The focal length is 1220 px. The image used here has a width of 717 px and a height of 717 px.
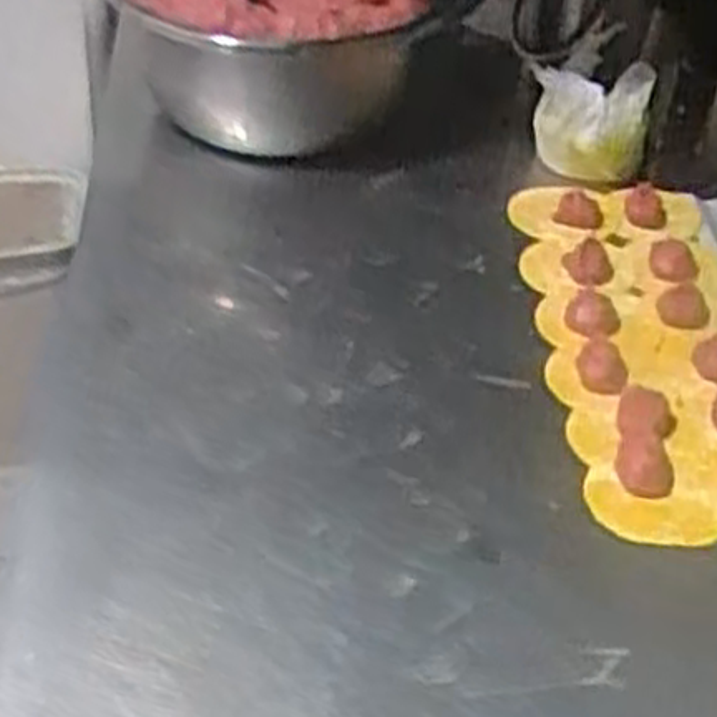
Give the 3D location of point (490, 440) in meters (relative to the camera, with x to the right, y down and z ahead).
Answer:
(0.083, 0.052, 0.765)

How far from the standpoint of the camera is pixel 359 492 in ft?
2.38

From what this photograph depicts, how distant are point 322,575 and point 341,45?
1.302 feet

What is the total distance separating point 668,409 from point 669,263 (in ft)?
0.52

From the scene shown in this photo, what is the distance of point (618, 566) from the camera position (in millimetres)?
697

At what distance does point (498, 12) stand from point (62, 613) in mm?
784

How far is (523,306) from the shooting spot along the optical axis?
0.87 m

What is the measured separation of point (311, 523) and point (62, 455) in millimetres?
163

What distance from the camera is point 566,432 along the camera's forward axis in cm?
77.3

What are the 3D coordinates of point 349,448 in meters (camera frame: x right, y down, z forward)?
(-0.006, 0.056, 0.753)

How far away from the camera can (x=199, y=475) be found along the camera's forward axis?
73.0 cm

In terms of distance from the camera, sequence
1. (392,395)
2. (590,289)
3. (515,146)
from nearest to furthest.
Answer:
1. (392,395)
2. (590,289)
3. (515,146)

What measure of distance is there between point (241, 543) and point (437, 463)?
0.14m

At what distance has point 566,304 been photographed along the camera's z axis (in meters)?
0.86

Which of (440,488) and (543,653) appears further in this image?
(440,488)

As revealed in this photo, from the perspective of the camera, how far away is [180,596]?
65.7 centimetres

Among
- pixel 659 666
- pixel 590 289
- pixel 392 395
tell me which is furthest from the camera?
pixel 590 289

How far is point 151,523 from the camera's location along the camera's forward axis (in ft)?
2.30

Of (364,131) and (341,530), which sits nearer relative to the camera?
(341,530)

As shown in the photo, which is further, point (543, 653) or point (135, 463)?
point (135, 463)

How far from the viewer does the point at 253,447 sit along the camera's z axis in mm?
750

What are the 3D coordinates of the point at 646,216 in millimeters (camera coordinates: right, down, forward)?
(219, -107, 939)

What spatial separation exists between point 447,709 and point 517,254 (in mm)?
404
